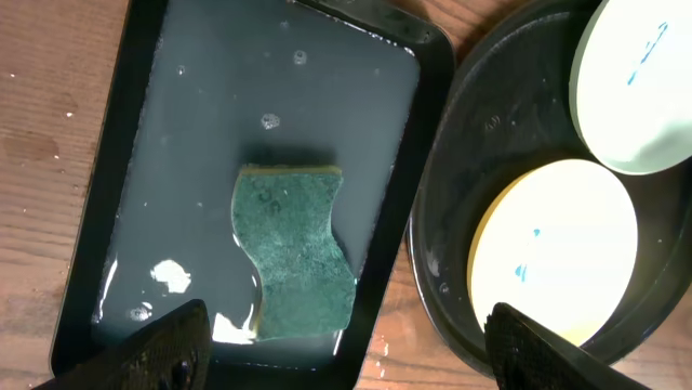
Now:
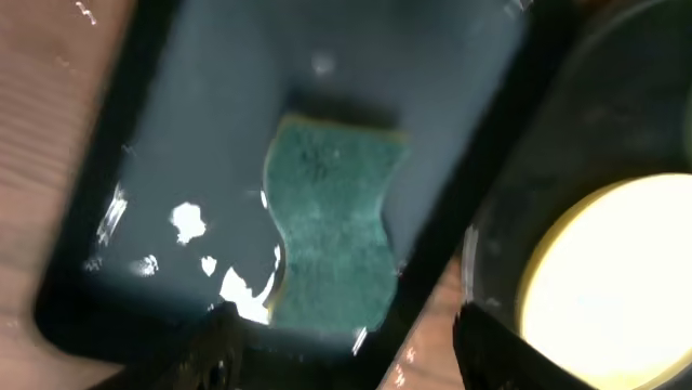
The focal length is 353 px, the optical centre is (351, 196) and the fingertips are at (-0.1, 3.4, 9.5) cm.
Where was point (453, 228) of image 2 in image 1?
[394, 233]
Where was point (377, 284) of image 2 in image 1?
[341, 290]
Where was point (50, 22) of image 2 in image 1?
[41, 129]
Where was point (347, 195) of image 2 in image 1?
[301, 222]
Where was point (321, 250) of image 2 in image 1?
[288, 270]
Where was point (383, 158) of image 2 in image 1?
[323, 188]
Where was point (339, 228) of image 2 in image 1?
[299, 250]
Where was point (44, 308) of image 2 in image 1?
[57, 362]
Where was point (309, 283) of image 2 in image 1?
[283, 299]
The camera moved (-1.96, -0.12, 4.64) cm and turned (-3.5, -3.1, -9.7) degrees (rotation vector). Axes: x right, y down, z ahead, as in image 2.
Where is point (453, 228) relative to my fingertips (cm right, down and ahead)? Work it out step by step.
Match in image 1: (394, 233)
Lens distortion: small
Without the rotation = (394, 233) rotated by (3.5, 3.1, 9.7) degrees = (408, 220)
Parallax in x = 408 - 453 = -45 px
Pixels from centre = 408 - 351 = 57 px
Depth = (focal length * move right - pixels from centre * move ahead) / parallax = (353 * (-1.96) - 57 * 4.64) / (-45) = (-691.88 - 264.48) / (-45) = -956.36 / (-45) = 21.3 cm
Right of the camera = (x - centre x) * depth / focal length = (453 - 351) * 21.3 / 353 = 6.2 cm
Down from the camera = (y - centre y) * depth / focal length = (228 - 196) * 21.3 / 353 = 1.9 cm
From the fingertips = (right, down, depth) - fingertips = (6.2, 1.9, 21.3) - (-0.1, 3.4, 9.5) = (6.3, -1.5, 11.8) cm
Between the fingers? no
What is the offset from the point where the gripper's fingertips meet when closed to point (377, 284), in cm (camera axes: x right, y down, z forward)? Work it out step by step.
Match in image 1: (341, 290)
Lens distortion: small
Without the rotation = (341, 290) rotated by (3.5, 3.1, 9.7) degrees = (346, 266)
Parallax in x = 346 - 377 = -31 px
Pixels from centre = 346 - 351 = -5 px
Depth = (focal length * move right - pixels from centre * move ahead) / parallax = (353 * (-1.96) - (-5) * 4.64) / (-31) = (-691.88 - (-23.2)) / (-31) = -668.68 / (-31) = 21.6 cm
Right of the camera = (x - centre x) * depth / focal length = (377 - 351) * 21.6 / 353 = 1.6 cm
Down from the camera = (y - centre y) * depth / focal length = (284 - 196) * 21.6 / 353 = 5.4 cm
From the fingertips = (right, down, depth) - fingertips = (1.6, 5.4, 21.6) - (-0.1, 3.4, 9.5) = (1.7, 2.0, 12.1) cm
Between the fingers? no
